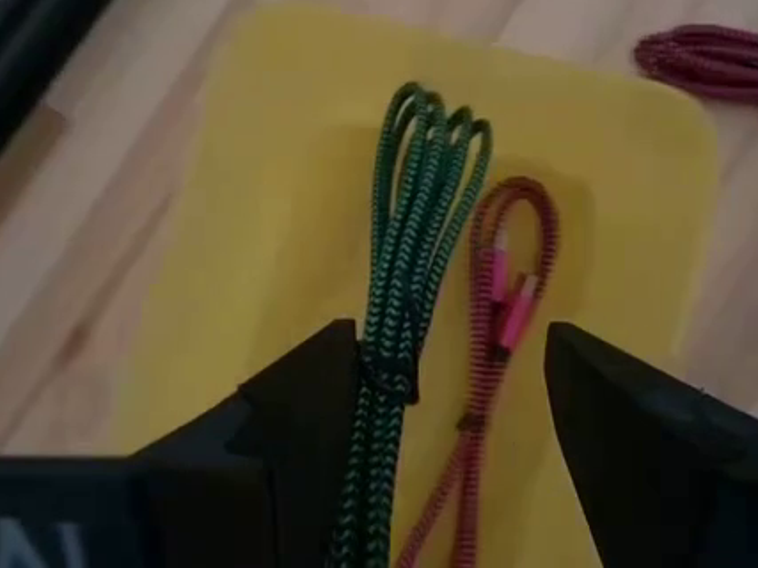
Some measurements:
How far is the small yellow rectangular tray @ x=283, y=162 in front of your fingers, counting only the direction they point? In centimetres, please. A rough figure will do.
10 centimetres
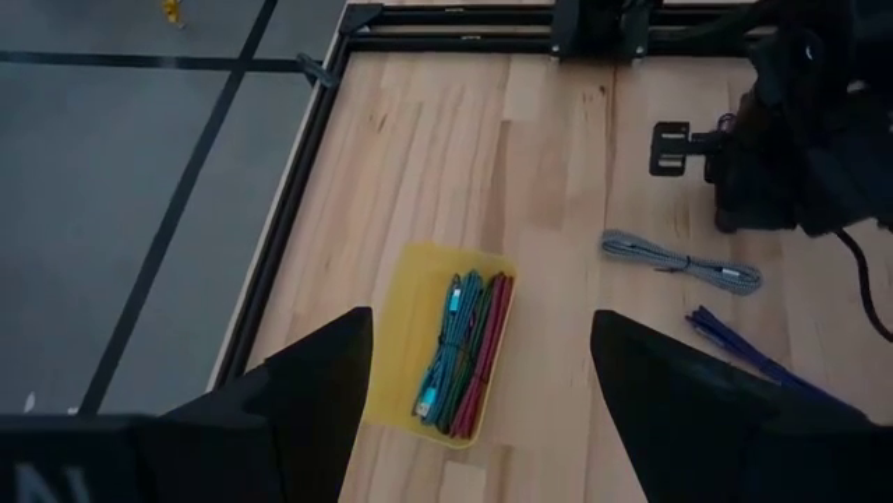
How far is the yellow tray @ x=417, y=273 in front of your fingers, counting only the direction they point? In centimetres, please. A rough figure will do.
40 centimetres
